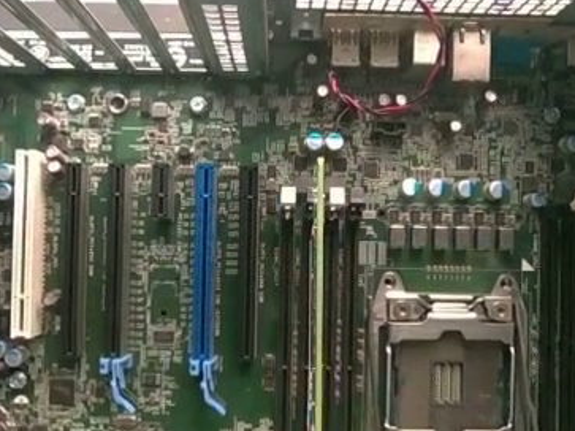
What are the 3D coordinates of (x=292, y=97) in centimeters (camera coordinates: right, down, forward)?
(0.2, -5.7, 30.3)

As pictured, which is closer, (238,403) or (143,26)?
(143,26)

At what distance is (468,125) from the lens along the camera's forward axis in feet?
0.996

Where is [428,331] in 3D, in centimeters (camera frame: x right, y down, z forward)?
(6.6, 5.4, 29.0)

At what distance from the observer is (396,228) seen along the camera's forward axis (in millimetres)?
295

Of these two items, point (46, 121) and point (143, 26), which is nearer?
point (143, 26)

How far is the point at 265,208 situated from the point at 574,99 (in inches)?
6.32

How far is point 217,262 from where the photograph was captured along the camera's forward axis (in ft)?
0.979

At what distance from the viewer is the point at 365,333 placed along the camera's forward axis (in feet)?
0.975

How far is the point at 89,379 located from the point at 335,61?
189 millimetres

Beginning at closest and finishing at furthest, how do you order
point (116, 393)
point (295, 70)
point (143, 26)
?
point (143, 26), point (116, 393), point (295, 70)

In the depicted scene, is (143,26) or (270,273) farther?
(270,273)

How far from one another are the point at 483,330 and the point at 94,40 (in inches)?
8.43

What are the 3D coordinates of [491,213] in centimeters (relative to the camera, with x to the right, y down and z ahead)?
(9.9, -0.1, 30.1)

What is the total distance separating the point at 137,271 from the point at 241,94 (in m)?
0.099

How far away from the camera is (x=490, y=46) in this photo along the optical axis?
0.294 metres

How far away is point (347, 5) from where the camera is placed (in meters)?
0.263

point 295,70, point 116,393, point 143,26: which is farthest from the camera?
point 295,70

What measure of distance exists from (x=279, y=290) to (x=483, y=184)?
0.111 m

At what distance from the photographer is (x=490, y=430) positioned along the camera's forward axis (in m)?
0.294

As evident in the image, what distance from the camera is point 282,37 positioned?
0.955 feet

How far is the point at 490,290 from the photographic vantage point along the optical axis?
0.984ft

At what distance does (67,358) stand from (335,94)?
0.590 feet
